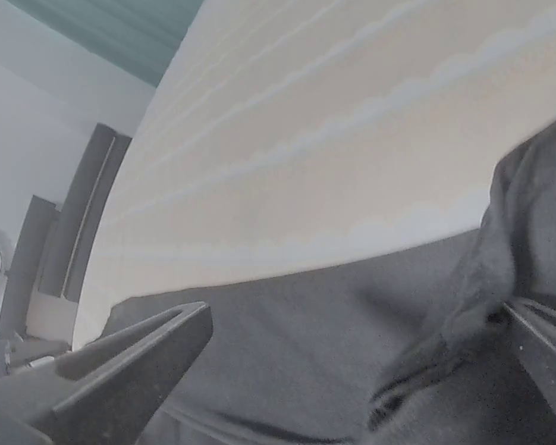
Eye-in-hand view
In camera coordinates, the spot at x=188, y=258 has a depth of 312 millimetres.
In camera coordinates, the spot at x=86, y=181 has a depth of 2065 millimetres.
In camera coordinates, the spot at x=515, y=281 has a depth of 81 millimetres.
